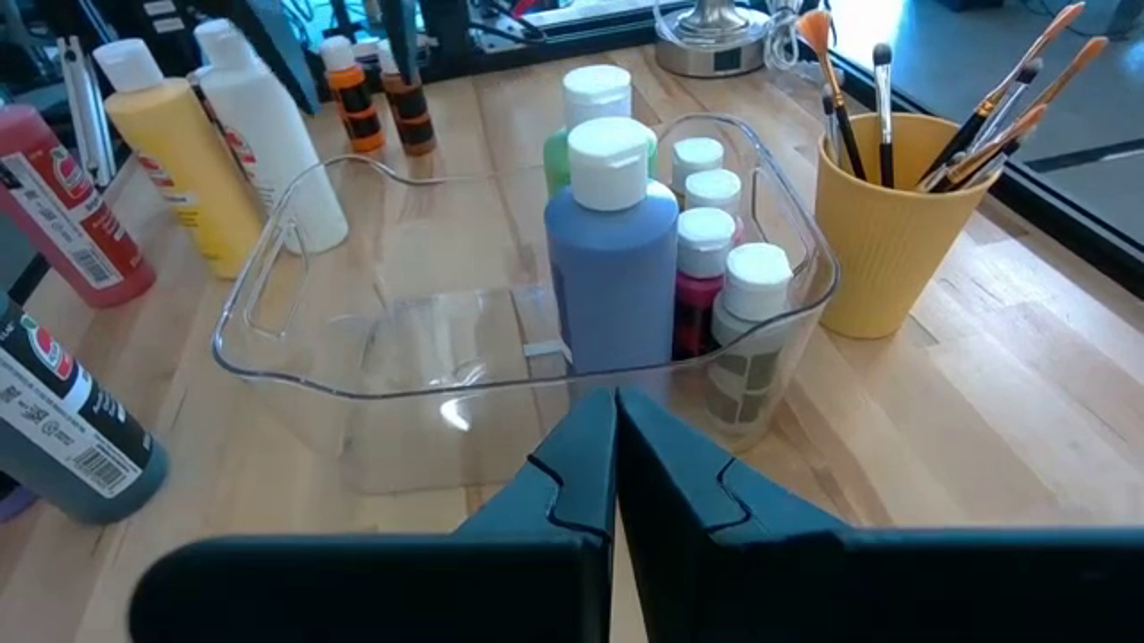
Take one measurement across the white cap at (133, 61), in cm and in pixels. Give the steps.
Real size ≈ 2.7 cm
Edge pixels: (108, 77), (148, 53)
Size in pixels = sqrt((148 - 108)^2 + (77 - 53)^2) = 47 px
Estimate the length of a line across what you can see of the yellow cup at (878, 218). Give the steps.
Real size ≈ 7.2 cm
Edge pixels: (817, 178), (940, 258)
Size in pixels = sqrt((940 - 817)^2 + (258 - 178)^2) = 147 px
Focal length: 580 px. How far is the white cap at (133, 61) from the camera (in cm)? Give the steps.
Distance from the camera = focal length * real size / size in pixels = 580 * 2.7 / 47 = 33.3 cm
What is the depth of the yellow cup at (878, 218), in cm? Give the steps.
Distance from the camera = focal length * real size / size in pixels = 580 * 7.2 / 147 = 28.4 cm
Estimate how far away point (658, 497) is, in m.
0.07
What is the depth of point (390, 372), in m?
0.35
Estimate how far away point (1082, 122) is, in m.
1.97
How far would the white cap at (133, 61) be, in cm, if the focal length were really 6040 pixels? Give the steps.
Distance from the camera = focal length * real size / size in pixels = 6040 * 2.7 / 47 = 347.0 cm
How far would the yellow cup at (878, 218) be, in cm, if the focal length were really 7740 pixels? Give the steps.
Distance from the camera = focal length * real size / size in pixels = 7740 * 7.2 / 147 = 379.1 cm
